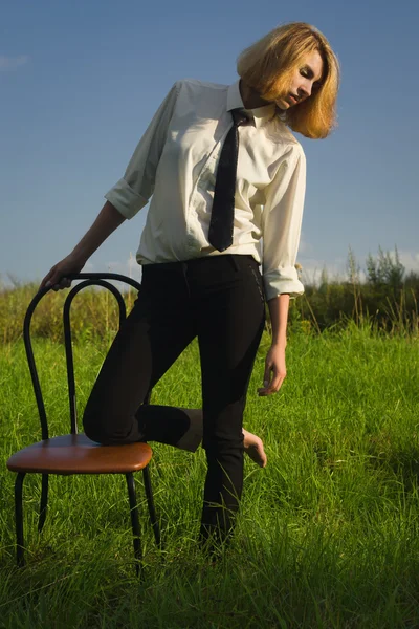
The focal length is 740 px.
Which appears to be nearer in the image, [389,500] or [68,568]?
[68,568]

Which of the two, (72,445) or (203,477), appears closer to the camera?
(72,445)

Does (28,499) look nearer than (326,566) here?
No

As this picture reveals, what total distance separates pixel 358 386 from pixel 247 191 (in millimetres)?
3163

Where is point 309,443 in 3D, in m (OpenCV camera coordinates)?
(0.57, 0.73, 4.21)

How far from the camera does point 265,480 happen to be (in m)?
3.58

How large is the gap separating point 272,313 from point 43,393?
301cm

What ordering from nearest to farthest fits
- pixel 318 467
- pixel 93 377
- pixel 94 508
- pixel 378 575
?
pixel 378 575
pixel 94 508
pixel 318 467
pixel 93 377

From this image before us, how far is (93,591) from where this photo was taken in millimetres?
2375

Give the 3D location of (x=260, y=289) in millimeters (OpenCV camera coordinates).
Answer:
(174, -84, 2541)

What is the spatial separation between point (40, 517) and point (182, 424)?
0.73 meters

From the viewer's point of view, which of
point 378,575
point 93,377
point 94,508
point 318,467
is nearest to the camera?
point 378,575

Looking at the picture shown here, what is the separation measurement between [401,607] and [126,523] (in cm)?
127

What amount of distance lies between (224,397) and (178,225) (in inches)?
23.8

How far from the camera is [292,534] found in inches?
110

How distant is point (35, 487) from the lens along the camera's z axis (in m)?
3.50

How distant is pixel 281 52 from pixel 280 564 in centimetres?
171

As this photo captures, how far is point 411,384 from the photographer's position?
5.55 meters

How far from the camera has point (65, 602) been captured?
2.32 metres

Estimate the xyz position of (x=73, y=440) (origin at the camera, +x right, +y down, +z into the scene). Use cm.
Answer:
(-48, 45, 265)

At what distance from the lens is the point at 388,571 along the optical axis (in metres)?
2.48

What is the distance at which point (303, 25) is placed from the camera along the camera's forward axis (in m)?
2.62

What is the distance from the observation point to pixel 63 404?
195 inches
